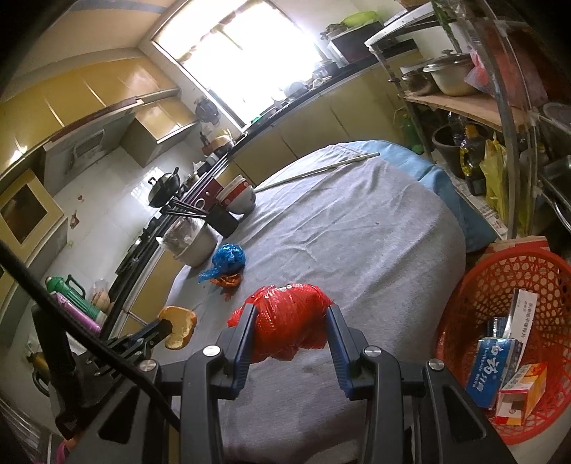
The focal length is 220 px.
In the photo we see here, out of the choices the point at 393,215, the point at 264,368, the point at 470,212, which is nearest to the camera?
the point at 264,368

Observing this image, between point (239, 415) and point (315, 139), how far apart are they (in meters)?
1.617

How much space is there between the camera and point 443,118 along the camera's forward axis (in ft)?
2.550

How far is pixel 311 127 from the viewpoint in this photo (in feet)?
4.553

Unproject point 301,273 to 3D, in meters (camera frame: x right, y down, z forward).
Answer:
(0.020, 0.035, 0.345)

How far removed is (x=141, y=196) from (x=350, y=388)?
1859 mm

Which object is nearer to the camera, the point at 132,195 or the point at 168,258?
the point at 168,258

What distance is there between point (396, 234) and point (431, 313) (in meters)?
0.120

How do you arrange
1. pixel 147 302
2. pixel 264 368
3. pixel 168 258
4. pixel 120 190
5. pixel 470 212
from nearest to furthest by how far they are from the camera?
pixel 264 368 < pixel 470 212 < pixel 147 302 < pixel 168 258 < pixel 120 190

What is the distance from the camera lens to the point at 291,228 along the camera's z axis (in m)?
0.458

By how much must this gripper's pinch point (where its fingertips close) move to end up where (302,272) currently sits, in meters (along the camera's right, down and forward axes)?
(0.020, -0.003, 0.217)

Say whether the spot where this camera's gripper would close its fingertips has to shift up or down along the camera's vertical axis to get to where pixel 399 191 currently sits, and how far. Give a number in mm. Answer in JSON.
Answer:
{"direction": "up", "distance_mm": 130}

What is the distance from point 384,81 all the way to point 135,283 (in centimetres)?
184.2

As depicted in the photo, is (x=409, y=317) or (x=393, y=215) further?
(x=393, y=215)

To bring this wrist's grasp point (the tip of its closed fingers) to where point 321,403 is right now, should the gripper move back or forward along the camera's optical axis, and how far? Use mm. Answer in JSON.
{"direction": "forward", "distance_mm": 56}

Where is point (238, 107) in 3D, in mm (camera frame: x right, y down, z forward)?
(-519, -1471, 1857)

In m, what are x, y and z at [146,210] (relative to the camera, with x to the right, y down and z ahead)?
(-1.104, -0.322, 1.422)

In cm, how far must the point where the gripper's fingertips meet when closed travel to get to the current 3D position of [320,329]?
2.1

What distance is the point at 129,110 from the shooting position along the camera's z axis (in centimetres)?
96.0

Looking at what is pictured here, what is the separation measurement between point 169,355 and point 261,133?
1.535 m

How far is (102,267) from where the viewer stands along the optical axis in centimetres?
99.2

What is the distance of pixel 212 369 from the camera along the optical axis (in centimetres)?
6.9

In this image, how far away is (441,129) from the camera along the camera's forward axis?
0.717 meters

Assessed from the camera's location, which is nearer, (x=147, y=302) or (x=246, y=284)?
(x=246, y=284)

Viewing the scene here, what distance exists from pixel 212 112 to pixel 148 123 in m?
0.748

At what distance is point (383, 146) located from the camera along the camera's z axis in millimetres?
444

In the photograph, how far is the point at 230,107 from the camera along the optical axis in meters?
1.846
